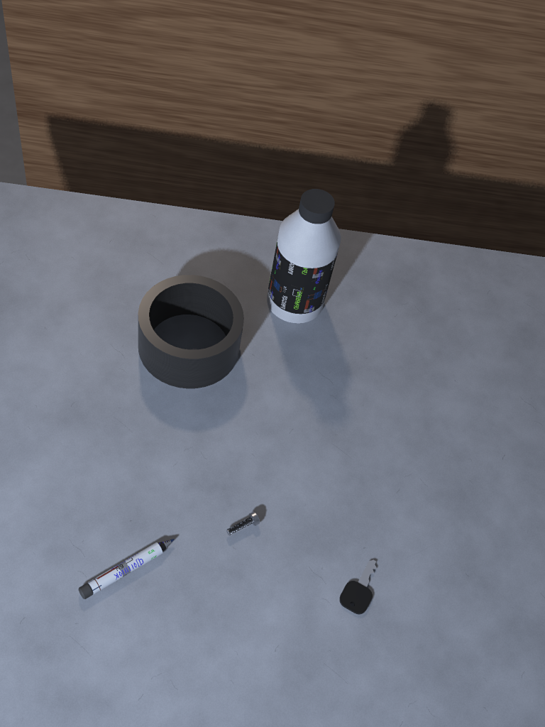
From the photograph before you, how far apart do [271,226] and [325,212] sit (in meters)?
0.18

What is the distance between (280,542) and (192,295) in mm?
249

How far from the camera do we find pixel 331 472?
797 mm

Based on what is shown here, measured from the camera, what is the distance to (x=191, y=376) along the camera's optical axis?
0.81 metres

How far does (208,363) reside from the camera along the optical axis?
31.51 inches

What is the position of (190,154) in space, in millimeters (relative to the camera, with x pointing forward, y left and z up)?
(1318, 120, 305)

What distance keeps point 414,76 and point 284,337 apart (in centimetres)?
49.7

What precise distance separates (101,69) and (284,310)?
53.4cm

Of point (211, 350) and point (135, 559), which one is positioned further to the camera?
point (211, 350)

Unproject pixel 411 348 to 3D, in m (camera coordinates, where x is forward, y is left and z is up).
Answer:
(0.887, -0.136, 0.015)

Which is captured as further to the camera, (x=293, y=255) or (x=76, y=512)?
(x=293, y=255)

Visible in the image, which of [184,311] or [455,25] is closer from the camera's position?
[184,311]

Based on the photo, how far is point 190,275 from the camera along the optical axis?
84.2 centimetres

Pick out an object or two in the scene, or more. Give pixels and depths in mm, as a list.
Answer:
- pen [123, 569]: 714 mm
- bolt [244, 523]: 750 mm

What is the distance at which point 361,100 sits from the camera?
1.22 meters

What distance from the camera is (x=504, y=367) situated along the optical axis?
34.95 inches

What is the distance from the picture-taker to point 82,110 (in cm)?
126.5

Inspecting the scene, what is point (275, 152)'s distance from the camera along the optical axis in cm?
130.5
